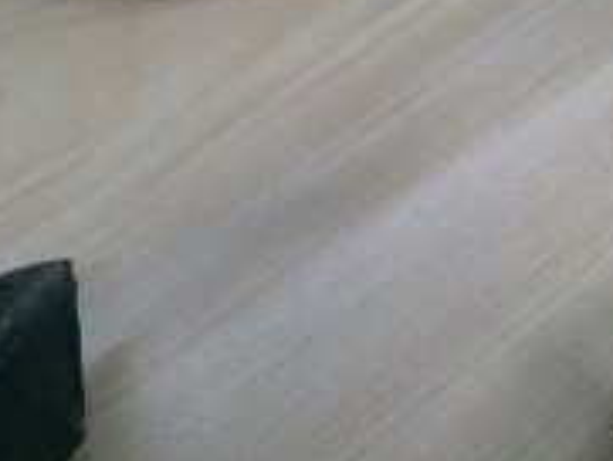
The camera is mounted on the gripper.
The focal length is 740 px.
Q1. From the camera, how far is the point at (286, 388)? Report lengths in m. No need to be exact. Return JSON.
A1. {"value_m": 0.11}

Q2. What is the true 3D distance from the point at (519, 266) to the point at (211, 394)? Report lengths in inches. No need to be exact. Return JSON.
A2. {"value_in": 2}

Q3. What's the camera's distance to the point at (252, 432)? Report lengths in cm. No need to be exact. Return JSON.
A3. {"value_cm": 10}

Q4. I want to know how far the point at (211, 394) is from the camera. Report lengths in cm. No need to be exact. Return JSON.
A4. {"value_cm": 11}

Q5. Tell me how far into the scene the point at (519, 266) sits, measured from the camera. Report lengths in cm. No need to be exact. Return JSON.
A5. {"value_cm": 12}

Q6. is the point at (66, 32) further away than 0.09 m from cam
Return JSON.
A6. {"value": true}

